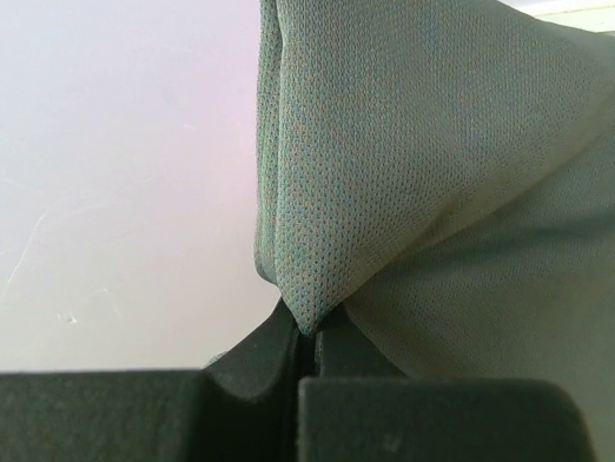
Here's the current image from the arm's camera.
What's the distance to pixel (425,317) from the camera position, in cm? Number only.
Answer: 13.8
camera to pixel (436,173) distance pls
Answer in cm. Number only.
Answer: 10.8
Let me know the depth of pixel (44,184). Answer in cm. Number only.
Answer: 37.6
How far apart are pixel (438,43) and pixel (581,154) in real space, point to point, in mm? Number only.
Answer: 68
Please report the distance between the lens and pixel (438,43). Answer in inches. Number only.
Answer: 4.8
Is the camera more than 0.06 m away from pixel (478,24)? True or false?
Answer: true
